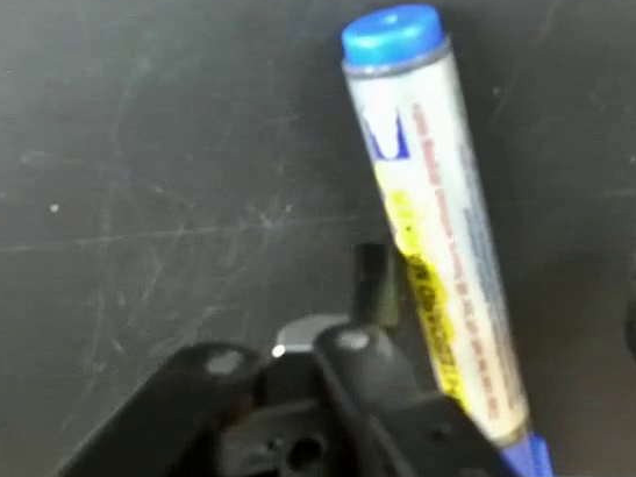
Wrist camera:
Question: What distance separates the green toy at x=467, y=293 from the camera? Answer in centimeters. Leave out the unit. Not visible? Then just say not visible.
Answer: not visible

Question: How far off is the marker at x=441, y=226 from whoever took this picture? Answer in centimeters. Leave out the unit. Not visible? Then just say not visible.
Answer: 15.0

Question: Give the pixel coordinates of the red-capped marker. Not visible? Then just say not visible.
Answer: not visible

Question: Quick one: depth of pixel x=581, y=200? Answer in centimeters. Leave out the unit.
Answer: 16.9

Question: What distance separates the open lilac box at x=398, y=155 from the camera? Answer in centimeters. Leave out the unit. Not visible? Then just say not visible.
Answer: not visible

